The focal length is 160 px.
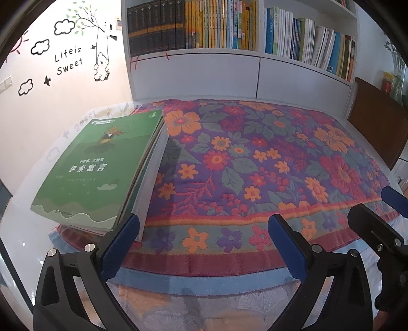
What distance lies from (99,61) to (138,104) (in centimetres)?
178.5

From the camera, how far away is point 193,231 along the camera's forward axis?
0.559 ft

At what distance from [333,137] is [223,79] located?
0.421m

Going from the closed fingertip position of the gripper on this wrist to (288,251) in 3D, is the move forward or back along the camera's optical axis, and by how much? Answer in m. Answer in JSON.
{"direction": "back", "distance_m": 0.059}

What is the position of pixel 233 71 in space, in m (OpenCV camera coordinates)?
(0.112, -0.355, 0.477)

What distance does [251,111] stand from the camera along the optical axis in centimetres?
41.5

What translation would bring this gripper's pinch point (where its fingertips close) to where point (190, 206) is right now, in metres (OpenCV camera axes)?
(-0.014, 0.012, 0.064)

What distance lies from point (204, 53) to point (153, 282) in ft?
2.004

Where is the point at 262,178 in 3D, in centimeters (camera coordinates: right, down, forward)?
(9.3, 1.3, 23.1)

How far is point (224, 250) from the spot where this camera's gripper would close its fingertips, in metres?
0.062

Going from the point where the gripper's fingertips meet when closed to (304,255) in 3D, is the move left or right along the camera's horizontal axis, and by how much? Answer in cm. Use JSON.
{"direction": "right", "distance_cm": 5.1}

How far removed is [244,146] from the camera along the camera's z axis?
0.291 meters

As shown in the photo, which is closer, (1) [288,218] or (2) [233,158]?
(1) [288,218]

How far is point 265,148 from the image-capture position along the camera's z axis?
0.936 ft

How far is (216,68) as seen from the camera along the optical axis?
475mm

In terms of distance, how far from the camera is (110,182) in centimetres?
14.4

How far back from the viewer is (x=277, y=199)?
0.656 ft

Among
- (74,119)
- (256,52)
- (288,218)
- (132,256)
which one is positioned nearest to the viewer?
(132,256)

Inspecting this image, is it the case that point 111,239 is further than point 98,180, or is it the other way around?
point 98,180

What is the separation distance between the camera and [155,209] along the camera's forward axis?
19.1 cm

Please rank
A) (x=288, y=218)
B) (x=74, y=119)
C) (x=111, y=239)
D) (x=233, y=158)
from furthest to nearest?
(x=74, y=119) > (x=233, y=158) > (x=288, y=218) > (x=111, y=239)

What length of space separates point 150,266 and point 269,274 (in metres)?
0.128

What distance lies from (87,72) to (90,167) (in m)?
1.943

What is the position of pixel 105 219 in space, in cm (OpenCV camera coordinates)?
(-8.3, 4.3, 11.0)

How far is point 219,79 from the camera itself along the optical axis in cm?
50.2

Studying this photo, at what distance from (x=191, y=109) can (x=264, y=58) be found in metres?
0.348

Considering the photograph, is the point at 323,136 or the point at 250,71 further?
the point at 250,71
